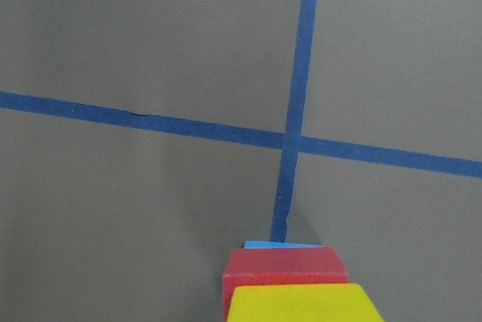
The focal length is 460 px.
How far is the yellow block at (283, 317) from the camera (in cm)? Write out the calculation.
Physical size ≈ 5.3 cm
Opposite edges: (228, 317), (380, 317)
Size in the image = 380 - 228 = 152 px
Depth = focal length × physical size / size in the image = 460 × 5.3 / 152 = 16.0 cm
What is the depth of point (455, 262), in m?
0.28
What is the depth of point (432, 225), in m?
0.28
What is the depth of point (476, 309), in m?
0.28
